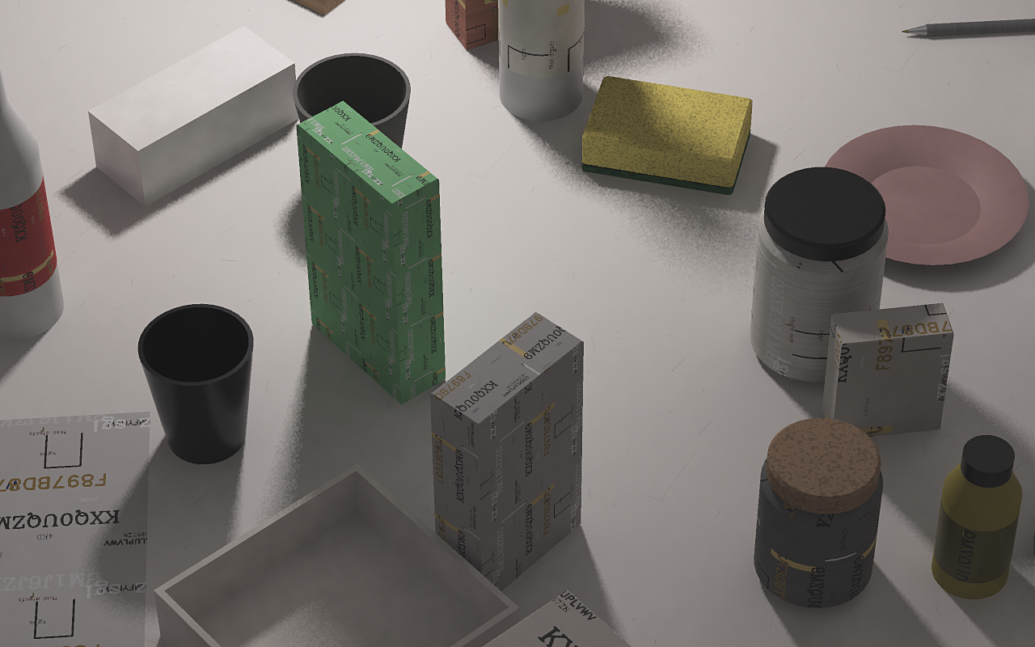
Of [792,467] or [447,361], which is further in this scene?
[447,361]

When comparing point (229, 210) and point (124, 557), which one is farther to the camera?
point (229, 210)

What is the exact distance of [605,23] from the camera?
2.10m

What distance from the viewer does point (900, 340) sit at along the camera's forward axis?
1.75 metres

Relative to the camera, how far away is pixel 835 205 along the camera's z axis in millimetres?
1778

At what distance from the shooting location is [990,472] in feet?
5.39

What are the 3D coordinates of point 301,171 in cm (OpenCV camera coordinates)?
(-13.5, -9.5, 178.2)

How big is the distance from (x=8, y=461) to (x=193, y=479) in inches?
4.69

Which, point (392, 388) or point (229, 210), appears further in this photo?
point (229, 210)

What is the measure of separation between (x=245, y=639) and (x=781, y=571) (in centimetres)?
32.0

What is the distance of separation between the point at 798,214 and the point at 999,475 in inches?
8.89

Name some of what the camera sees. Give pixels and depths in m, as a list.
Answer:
- plate [939,192]: 1.963 m

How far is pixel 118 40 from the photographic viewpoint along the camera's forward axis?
2091mm

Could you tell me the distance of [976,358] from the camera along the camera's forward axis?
72.98 inches

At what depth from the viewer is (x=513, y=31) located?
1976 mm

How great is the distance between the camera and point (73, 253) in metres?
1.93

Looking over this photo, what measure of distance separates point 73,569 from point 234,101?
0.39 m

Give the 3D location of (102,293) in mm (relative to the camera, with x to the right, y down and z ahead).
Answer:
(-278, -20, 1902)
